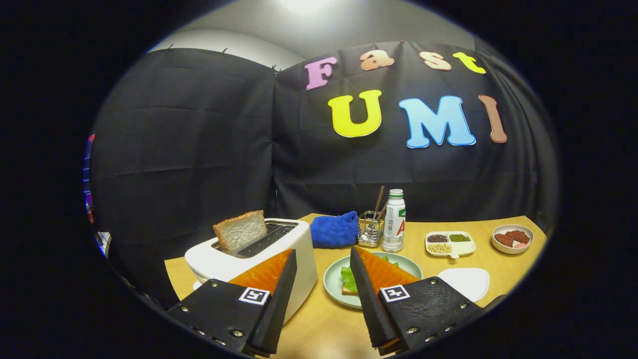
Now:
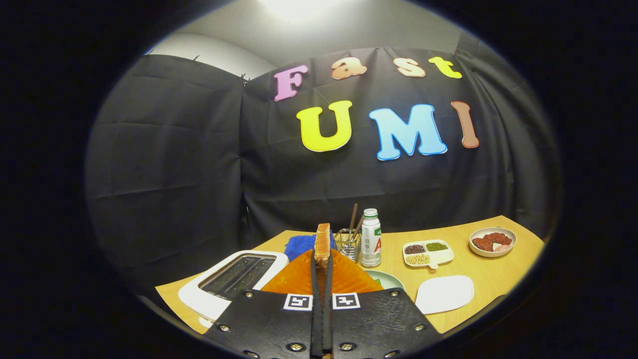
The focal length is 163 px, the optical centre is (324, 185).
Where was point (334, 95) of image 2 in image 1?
[364, 85]
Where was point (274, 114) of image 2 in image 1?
[306, 102]
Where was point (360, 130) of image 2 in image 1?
[389, 119]
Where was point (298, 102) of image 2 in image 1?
[330, 91]
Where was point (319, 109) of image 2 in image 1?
[349, 98]
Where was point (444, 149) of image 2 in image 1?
[473, 141]
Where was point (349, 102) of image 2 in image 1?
[378, 92]
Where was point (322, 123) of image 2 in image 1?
[353, 110]
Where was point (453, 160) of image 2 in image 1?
[481, 153]
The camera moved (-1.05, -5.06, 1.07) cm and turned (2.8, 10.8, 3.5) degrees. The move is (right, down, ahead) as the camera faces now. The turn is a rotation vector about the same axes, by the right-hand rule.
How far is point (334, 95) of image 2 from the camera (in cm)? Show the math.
In image 1: (364, 85)
Lens distortion: too large to triangulate
Estimated depth ≈ 79.6 cm
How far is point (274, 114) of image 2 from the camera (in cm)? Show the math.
In image 1: (306, 102)
Lens distortion: too large to triangulate
Estimated depth ≈ 92.7 cm
